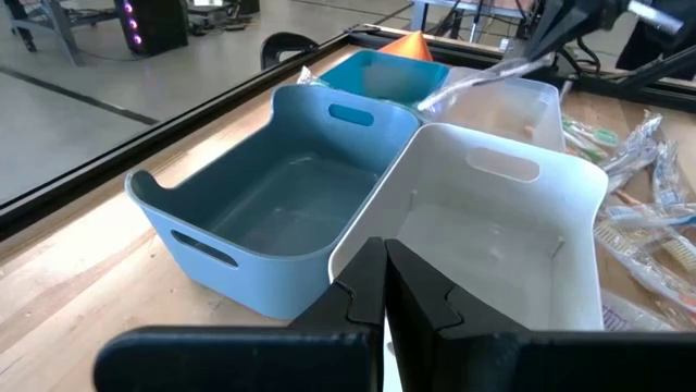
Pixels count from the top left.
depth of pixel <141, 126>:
2084 mm.
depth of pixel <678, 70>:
542 mm.
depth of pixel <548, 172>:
273 mm.
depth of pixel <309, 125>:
359 mm.
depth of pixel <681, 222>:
310 mm.
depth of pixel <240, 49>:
3300 mm.
